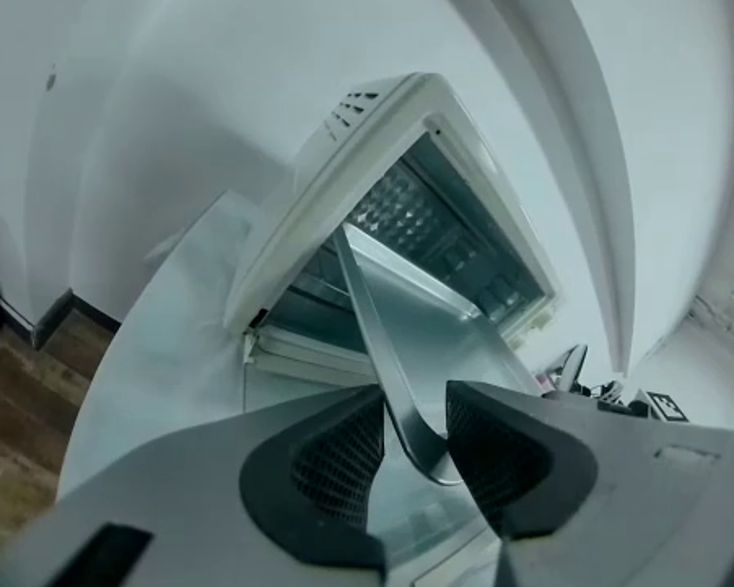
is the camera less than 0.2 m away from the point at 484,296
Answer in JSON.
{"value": false}
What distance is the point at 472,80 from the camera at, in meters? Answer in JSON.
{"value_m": 0.403}
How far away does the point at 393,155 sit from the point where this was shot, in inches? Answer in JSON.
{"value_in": 5.3}
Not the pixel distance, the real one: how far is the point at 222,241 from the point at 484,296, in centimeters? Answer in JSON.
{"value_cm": 40.8}
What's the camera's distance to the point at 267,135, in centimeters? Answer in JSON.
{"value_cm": 44.7}
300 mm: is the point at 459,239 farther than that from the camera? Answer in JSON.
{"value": true}
